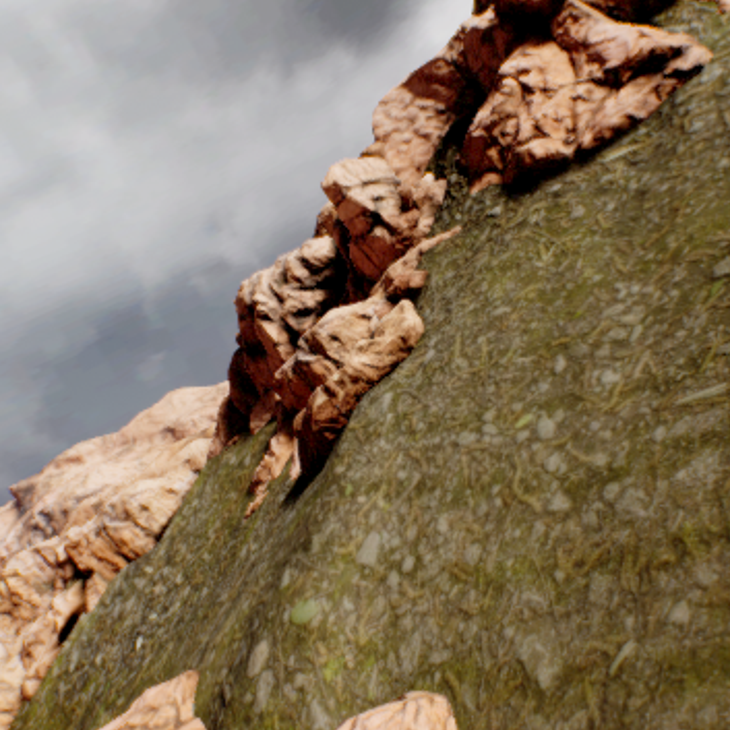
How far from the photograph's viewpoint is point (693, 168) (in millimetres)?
29472

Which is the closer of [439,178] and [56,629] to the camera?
[439,178]

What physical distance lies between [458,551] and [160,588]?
36051 mm

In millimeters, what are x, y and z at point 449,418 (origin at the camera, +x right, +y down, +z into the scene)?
(3874, 2445, 30113)

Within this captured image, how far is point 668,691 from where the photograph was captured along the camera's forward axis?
15.1 metres

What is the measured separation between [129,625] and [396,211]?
38523mm

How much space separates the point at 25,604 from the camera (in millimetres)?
69326

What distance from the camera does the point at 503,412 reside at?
2807 centimetres

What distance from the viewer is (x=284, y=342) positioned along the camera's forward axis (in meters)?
58.0

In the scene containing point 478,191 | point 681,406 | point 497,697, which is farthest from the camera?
point 478,191

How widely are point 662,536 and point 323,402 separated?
21878 mm

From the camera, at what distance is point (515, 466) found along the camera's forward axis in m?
25.4

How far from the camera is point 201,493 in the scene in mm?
60269

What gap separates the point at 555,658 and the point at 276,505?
27237 millimetres

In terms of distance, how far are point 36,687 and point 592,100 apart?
63.0 metres

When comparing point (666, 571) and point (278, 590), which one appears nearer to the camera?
point (666, 571)

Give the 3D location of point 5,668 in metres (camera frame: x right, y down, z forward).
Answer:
(-33.09, 27.96, 61.72)

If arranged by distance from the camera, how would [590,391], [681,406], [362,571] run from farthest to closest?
[362,571], [590,391], [681,406]

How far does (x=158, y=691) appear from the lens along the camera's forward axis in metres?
31.6

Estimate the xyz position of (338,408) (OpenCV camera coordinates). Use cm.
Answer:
(-149, 242, 3699)

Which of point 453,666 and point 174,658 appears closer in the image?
point 453,666

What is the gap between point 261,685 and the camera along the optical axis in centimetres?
2622

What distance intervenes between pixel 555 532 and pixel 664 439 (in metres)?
4.65
